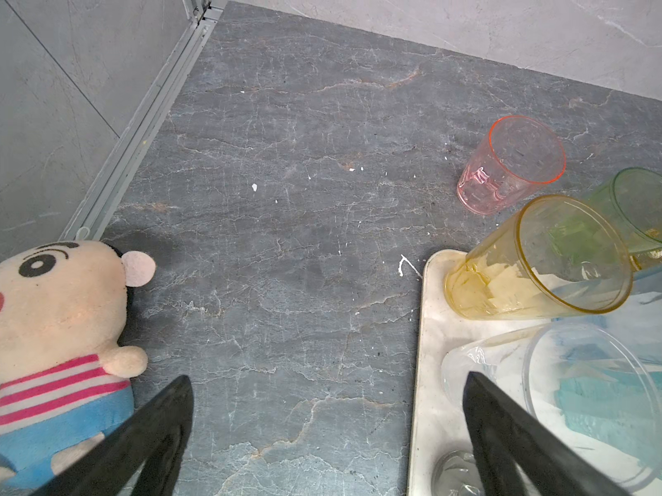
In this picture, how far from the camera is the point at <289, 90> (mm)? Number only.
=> 404
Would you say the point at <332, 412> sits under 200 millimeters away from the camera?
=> No.
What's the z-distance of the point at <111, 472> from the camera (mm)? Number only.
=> 63
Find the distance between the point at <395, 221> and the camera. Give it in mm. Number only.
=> 348
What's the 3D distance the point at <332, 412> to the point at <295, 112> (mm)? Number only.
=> 356
